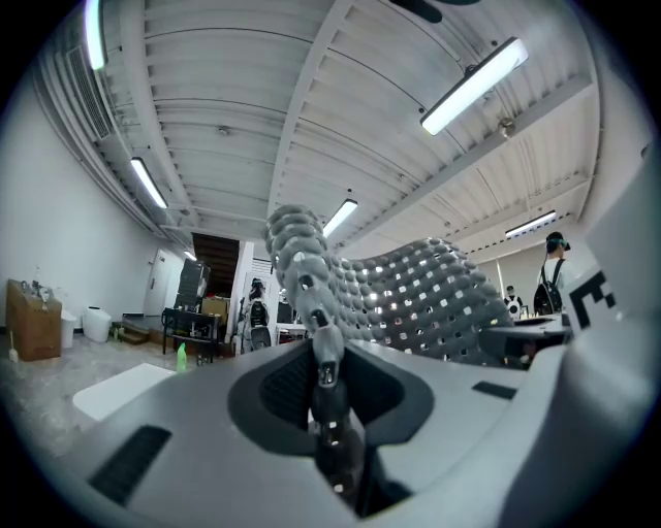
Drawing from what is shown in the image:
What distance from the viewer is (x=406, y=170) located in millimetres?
1652

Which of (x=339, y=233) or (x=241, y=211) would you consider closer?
(x=241, y=211)

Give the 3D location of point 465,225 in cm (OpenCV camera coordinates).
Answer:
(284.6, -79.3, 253.7)

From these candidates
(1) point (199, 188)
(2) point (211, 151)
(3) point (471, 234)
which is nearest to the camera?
(2) point (211, 151)

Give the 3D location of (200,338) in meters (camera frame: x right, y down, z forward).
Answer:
(-2.376, 1.422, 2.294)

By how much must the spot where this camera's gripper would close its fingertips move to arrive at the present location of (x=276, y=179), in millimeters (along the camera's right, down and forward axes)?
(-652, -1123, 1681)

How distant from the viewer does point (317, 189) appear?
6.953 feet

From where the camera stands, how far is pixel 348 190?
210.0 cm

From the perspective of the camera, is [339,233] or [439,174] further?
[339,233]

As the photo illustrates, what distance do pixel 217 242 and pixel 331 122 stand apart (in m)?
3.68

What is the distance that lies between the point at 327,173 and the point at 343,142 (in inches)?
18.81

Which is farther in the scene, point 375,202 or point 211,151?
point 375,202

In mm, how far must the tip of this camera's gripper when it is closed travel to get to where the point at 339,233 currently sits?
3326

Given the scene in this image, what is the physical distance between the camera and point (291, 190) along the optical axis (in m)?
2.15

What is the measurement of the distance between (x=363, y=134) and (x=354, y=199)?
1042 mm

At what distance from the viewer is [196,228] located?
2.77 m

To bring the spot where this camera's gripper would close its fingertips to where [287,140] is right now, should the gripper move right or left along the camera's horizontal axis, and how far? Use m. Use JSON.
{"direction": "left", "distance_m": 0.398}

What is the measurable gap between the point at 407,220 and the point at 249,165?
271.3 cm

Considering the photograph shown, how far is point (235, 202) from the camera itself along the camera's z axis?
237.8cm

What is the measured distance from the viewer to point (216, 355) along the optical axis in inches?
93.82

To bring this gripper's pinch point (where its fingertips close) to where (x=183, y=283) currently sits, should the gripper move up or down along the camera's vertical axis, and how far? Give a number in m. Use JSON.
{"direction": "down", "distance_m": 0.363}

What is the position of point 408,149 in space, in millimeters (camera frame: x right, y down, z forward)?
(894, -1263, 1365)

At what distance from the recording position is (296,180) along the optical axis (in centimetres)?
197.7

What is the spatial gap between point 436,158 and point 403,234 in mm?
1933

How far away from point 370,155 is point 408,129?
1.631ft

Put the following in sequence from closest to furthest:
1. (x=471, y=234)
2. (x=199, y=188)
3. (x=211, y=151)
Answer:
(x=211, y=151)
(x=199, y=188)
(x=471, y=234)

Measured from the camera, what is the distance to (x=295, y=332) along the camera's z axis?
10.476 feet
